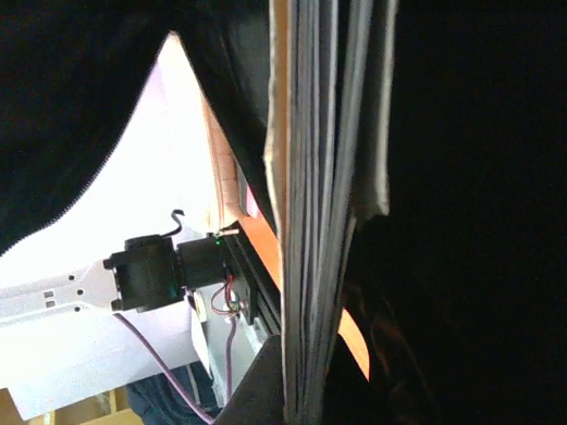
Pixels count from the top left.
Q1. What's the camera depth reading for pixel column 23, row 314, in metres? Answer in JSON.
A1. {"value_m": 0.445}

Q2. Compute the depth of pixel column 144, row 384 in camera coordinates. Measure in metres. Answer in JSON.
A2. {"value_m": 1.115}

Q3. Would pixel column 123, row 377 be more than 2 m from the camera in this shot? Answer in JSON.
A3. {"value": false}

